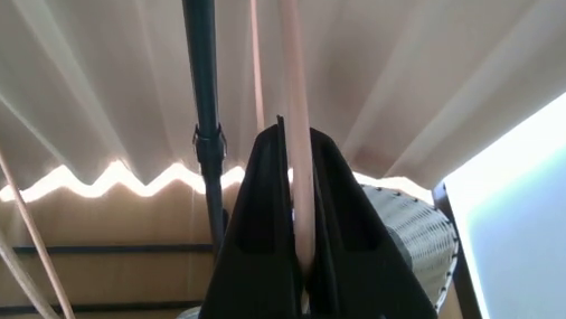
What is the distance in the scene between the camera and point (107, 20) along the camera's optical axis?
0.57 metres

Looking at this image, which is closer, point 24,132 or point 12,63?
point 12,63

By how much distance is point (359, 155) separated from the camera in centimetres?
109.4

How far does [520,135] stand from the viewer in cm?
86.7

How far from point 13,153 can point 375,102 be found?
0.91m

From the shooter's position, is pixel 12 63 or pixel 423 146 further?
pixel 423 146

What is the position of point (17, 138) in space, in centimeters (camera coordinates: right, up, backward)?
(-62.7, 5.0, -82.6)

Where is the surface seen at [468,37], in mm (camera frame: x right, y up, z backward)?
(345, 227, -685)

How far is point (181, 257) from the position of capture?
39.45 inches

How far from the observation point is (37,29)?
0.56 metres

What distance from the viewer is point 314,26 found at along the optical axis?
0.68m

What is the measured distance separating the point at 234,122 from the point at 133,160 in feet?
1.05

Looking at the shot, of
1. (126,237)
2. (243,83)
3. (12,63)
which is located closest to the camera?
(12,63)

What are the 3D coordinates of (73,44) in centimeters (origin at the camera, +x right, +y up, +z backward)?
(-36.0, 19.8, -60.4)

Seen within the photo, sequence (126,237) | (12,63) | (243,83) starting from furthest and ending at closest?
(126,237) → (243,83) → (12,63)

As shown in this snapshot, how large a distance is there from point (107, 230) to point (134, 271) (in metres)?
0.14

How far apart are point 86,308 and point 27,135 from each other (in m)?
0.46

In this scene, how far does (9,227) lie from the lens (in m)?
0.96

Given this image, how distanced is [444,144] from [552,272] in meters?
0.37

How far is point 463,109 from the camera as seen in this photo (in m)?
0.85

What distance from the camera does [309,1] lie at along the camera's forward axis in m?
0.62

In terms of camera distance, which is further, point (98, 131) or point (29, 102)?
point (98, 131)

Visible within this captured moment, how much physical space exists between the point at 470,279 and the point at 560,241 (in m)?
0.33
